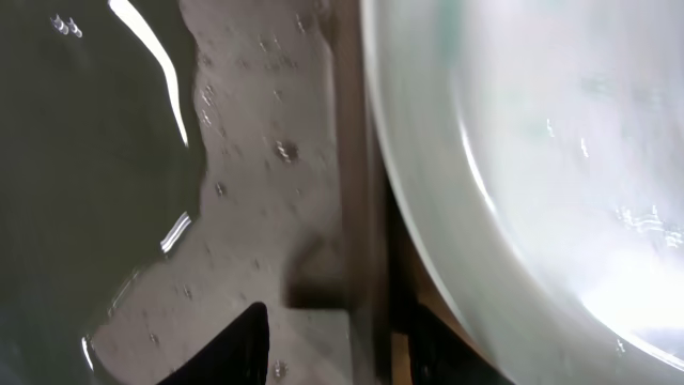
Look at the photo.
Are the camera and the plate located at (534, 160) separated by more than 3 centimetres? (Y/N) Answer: Y
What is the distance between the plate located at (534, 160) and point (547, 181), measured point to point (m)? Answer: Around 0.005 metres.
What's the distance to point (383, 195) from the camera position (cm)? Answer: Approximately 8.4 centimetres.
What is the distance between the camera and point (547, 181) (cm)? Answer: The camera is 7.2 centimetres from point (547, 181).
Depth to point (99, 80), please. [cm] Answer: Somewhere near 10.0 centimetres.
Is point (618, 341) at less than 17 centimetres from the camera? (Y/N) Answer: Y
